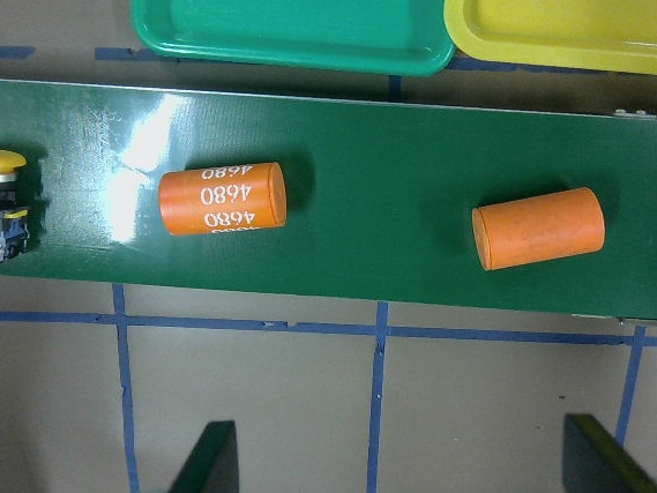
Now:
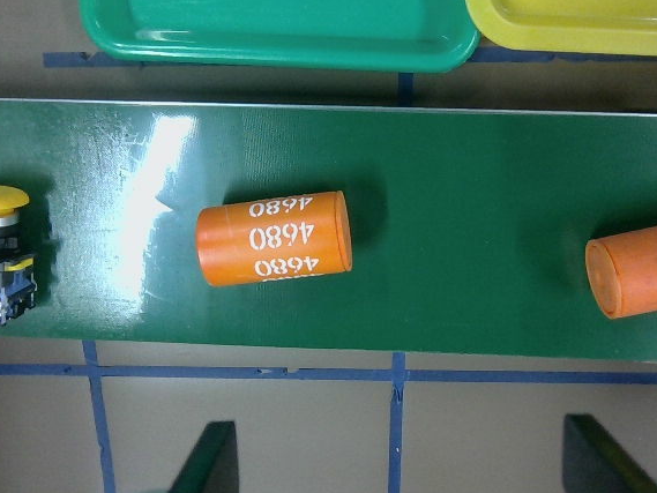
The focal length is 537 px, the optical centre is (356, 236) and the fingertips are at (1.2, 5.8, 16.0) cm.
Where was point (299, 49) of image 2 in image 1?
[305, 53]
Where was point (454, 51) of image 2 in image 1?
[434, 60]
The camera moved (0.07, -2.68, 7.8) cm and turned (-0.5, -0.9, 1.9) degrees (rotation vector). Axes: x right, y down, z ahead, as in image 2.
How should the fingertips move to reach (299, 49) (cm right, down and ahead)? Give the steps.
In image 1: (305, 53)
Lens distortion: small
With the camera's turn undone = (305, 53) rotated by (0.5, 0.9, -1.9) degrees = (307, 50)
Disparity in x = 307 − 299 = 8 px, too small to triangulate
Depth ≈ 33.9 cm
Right of the camera = (x − centre x) × depth ÷ focal length = (299 − 356) × 33.9 ÷ 537 = -3.6 cm
Down from the camera = (y − centre y) × depth ÷ focal length = (49 − 236) × 33.9 ÷ 537 = -11.8 cm
Offset = (right, down, depth) − fingertips = (-3.6, -11.8, 33.9) − (1.2, 5.8, 16.0) = (-4.8, -17.6, 17.9) cm
Between the fingers? no
